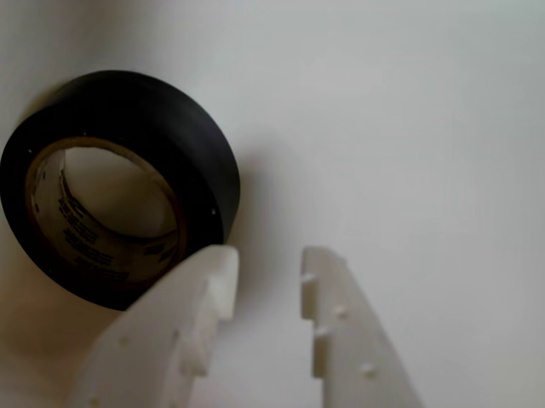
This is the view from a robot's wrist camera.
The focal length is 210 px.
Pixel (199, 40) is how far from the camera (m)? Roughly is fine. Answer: 0.10 m
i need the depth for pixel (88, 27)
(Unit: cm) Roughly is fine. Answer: 10 cm
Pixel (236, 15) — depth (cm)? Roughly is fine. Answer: 10 cm
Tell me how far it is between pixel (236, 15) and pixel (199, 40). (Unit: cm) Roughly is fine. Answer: 2 cm
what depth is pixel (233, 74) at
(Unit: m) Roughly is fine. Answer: 0.10 m
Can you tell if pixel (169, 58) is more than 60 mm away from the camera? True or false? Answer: true
